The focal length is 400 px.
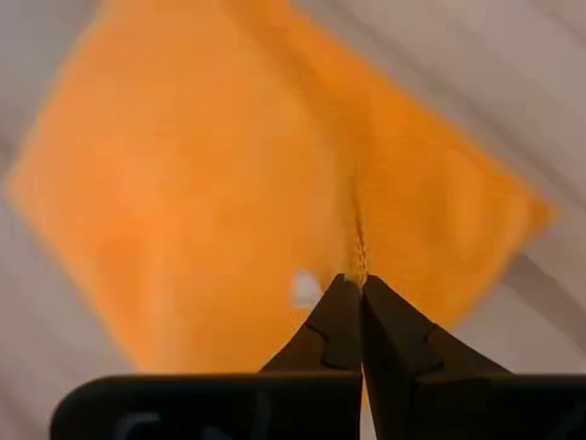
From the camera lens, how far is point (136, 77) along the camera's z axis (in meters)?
0.188

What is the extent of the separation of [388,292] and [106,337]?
0.194m

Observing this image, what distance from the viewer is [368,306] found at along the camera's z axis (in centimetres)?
8.4

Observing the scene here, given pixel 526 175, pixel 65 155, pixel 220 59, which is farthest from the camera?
pixel 65 155

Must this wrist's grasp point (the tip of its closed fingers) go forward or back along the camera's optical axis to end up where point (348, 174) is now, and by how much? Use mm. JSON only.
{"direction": "forward", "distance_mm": 50}

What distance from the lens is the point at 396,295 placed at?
89mm

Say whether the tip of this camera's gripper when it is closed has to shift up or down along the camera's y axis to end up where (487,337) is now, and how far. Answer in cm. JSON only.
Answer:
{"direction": "down", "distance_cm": 2.9}

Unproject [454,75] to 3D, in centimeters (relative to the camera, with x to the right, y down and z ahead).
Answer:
(6.2, -5.5, 14.5)

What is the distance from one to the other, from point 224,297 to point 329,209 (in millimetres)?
65

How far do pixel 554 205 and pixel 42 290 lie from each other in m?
0.269

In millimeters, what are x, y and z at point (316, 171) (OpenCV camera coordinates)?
(10, -20, 163)

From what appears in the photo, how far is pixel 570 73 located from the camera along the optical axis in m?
0.131

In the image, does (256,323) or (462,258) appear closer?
(462,258)

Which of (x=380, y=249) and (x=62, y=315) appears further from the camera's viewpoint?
(x=62, y=315)

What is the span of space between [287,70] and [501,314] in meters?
0.131

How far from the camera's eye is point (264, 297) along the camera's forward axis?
179 mm

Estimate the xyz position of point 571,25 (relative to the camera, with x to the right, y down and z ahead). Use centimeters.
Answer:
(9.8, -6.8, 12.9)

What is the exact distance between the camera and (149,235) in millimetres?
198

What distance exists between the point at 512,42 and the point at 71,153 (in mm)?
207

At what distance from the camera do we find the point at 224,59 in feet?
0.562

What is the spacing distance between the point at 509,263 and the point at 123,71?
0.618 feet

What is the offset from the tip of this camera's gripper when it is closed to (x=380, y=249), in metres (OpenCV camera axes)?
(0.015, -0.007, 0.048)

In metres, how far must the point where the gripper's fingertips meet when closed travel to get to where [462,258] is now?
0.060

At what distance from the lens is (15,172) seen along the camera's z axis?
232 mm

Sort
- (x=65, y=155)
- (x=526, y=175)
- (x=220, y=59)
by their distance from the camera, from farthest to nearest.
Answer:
(x=65, y=155) > (x=220, y=59) > (x=526, y=175)

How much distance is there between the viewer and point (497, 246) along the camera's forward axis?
0.471ft
